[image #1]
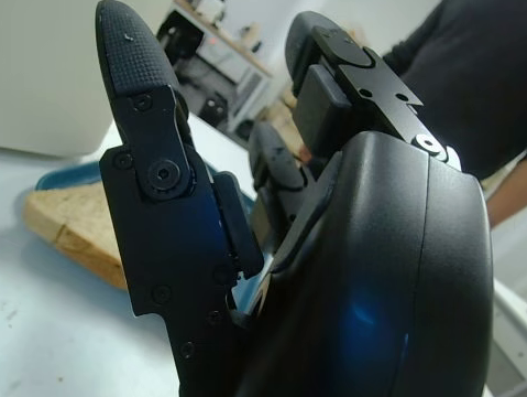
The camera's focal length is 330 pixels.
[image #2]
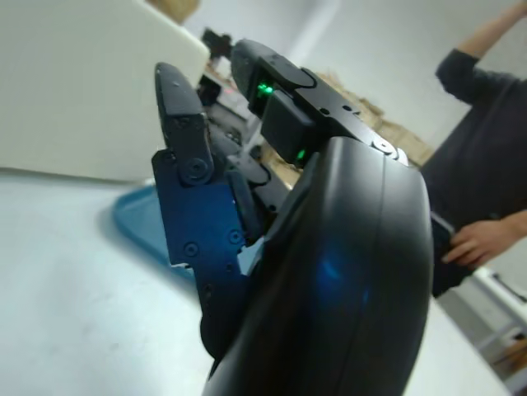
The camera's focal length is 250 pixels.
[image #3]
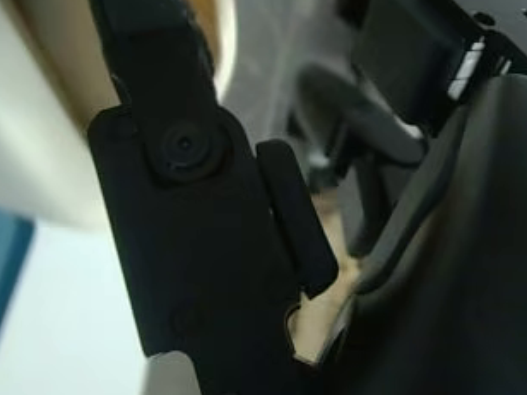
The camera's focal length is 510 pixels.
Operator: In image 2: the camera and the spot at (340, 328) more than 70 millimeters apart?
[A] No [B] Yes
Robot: A
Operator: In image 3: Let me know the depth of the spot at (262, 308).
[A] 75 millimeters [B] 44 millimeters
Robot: A
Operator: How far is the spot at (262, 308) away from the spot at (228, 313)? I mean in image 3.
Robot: 5 millimeters
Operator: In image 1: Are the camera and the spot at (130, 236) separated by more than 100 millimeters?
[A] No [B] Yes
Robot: A
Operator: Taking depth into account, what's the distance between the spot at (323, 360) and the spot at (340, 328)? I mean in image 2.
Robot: 7 millimeters
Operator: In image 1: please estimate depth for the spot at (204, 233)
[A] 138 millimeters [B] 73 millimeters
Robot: B
